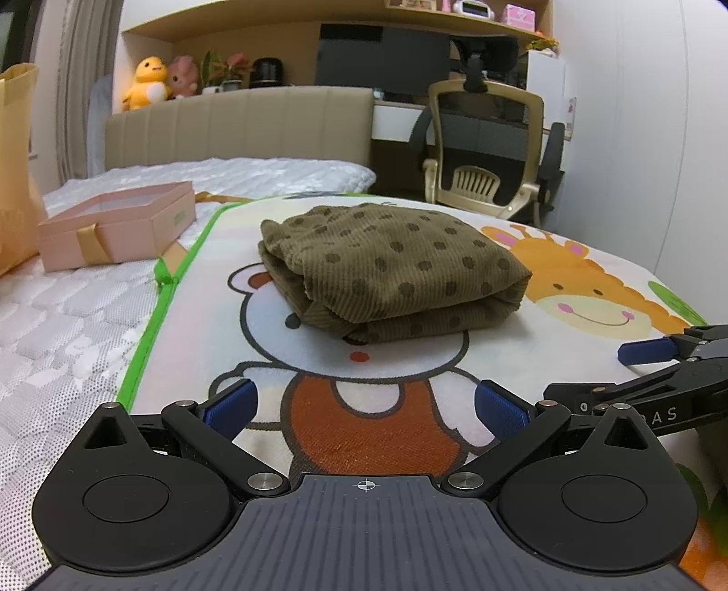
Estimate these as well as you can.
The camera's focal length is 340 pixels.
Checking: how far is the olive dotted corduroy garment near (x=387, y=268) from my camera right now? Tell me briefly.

In camera coordinates, the olive dotted corduroy garment near (x=387, y=268) has a depth of 0.207 meters.

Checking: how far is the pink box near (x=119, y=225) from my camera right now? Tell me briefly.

In camera coordinates, the pink box near (x=119, y=225) has a depth of 0.299 meters.

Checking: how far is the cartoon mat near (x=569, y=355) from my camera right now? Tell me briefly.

In camera coordinates, the cartoon mat near (x=569, y=355) has a depth of 0.226 meters.

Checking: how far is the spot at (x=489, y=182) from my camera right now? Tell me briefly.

In camera coordinates, the spot at (x=489, y=182) has a depth of 1.092 meters.

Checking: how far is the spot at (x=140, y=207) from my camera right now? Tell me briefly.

In camera coordinates, the spot at (x=140, y=207) has a depth of 0.300 meters.

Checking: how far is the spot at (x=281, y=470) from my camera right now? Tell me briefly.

In camera coordinates, the spot at (x=281, y=470) has a depth of 0.135 meters.

